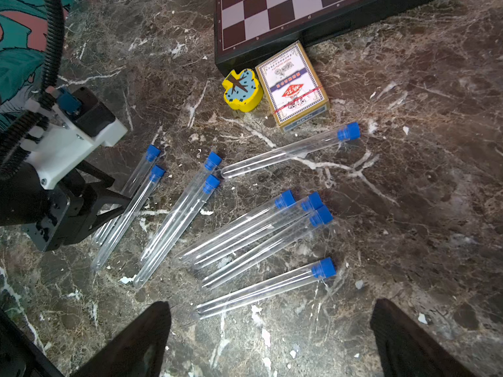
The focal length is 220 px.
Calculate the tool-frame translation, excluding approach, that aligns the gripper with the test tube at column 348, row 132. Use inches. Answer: Right 3.1in, up 1.3in.
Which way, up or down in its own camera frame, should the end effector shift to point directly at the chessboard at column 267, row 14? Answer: Up.
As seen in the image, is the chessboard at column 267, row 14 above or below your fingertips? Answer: Above.
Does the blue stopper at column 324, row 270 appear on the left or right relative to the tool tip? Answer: Right.
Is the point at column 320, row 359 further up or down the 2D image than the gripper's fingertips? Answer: Down.
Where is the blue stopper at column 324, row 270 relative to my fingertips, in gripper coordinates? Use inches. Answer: Right 2.0in, down 2.6in, forward 3.4in.
